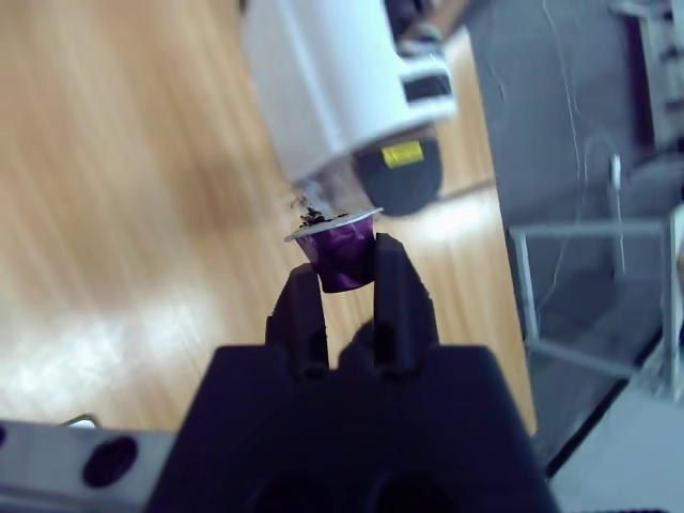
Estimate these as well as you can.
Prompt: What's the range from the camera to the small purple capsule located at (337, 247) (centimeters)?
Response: 10.7cm

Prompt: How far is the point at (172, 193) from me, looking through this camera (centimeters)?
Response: 35.0cm

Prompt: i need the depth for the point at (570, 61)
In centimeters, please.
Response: 211.3cm

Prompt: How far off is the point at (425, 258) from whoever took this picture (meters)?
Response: 0.546m

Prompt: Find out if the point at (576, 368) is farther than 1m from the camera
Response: yes

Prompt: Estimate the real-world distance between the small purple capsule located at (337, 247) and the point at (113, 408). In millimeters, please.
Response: 371mm

